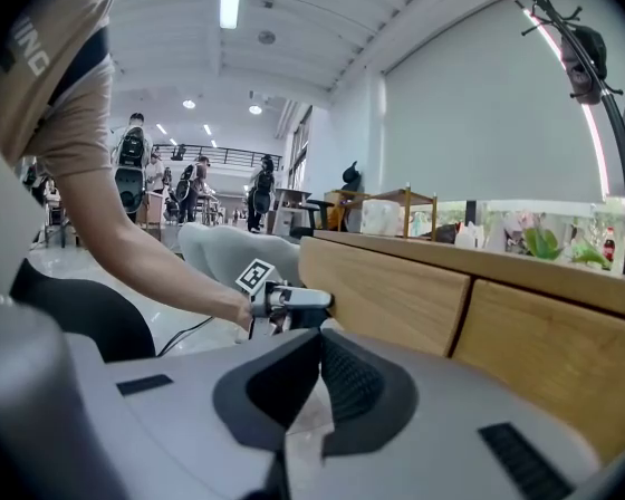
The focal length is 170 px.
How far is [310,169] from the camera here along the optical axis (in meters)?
3.300

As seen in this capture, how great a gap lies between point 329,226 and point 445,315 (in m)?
1.426

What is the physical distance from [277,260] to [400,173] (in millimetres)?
1391

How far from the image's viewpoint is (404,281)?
0.137 metres

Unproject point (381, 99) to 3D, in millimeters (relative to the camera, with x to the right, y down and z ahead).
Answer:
(805, -1828, 1515)

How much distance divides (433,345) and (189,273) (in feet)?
1.281

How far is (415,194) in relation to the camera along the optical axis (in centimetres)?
72.3

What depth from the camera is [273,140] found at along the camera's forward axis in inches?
253.34

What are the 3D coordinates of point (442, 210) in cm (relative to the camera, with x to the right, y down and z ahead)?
(97.2, -29.6, 103.4)

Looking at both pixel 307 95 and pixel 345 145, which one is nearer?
pixel 345 145

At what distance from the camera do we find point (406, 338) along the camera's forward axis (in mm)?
128

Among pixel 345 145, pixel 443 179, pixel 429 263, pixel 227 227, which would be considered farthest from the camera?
pixel 345 145

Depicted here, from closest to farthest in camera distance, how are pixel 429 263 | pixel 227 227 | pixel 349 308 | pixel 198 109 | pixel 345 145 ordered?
1. pixel 429 263
2. pixel 349 308
3. pixel 227 227
4. pixel 345 145
5. pixel 198 109

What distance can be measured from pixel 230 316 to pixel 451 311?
350 mm

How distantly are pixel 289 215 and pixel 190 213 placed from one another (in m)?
2.407

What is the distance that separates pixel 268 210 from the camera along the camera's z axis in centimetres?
300.0

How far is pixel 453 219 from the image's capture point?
0.956 m

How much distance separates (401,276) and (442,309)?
48 mm

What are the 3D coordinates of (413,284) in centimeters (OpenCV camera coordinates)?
(8.6, 3.0, 12.7)

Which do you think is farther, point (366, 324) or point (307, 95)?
point (307, 95)

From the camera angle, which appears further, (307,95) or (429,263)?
(307,95)

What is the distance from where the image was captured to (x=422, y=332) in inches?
4.49

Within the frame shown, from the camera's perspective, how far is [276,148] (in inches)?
264.11
